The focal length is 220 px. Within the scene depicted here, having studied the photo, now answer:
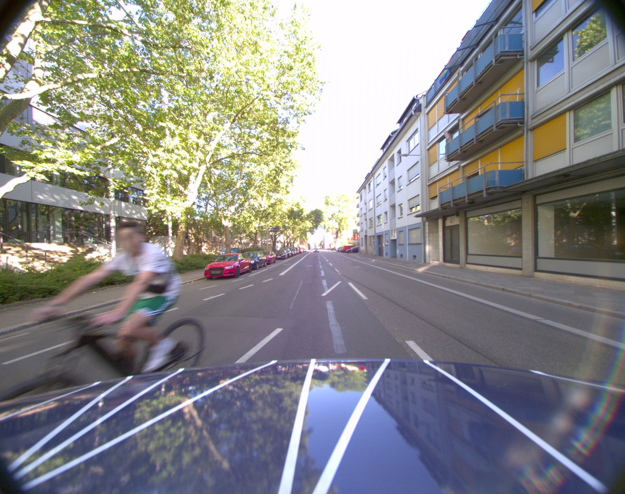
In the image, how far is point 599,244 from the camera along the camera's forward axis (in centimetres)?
1275

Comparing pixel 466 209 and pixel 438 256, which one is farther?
pixel 438 256

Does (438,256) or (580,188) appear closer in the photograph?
(580,188)

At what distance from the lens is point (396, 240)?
2605 cm

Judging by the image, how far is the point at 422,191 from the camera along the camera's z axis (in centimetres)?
1711

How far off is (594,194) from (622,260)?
13.4 m

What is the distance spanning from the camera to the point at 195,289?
9978 mm

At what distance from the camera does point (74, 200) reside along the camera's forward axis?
19549mm

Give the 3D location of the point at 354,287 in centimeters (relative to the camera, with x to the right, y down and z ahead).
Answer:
(170, 156, 909)

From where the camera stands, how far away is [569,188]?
754cm

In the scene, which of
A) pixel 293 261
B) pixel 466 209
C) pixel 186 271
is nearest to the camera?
pixel 466 209

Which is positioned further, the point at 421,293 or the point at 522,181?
the point at 522,181

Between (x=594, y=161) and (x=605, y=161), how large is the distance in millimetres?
1436

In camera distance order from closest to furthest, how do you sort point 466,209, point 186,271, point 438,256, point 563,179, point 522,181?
1. point 563,179
2. point 522,181
3. point 466,209
4. point 186,271
5. point 438,256

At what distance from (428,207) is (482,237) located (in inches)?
194

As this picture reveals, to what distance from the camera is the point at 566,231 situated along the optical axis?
500 inches

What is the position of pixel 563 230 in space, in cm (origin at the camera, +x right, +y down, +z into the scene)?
(1444, -107, 1271)

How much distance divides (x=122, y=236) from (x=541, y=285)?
3409 centimetres

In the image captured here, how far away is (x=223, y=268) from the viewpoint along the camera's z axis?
11.9 meters

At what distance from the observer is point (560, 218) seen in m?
12.7

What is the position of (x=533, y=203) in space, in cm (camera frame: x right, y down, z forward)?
(881, -185, 879)

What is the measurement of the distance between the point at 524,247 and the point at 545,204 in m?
1.80

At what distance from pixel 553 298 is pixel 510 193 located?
14.8ft
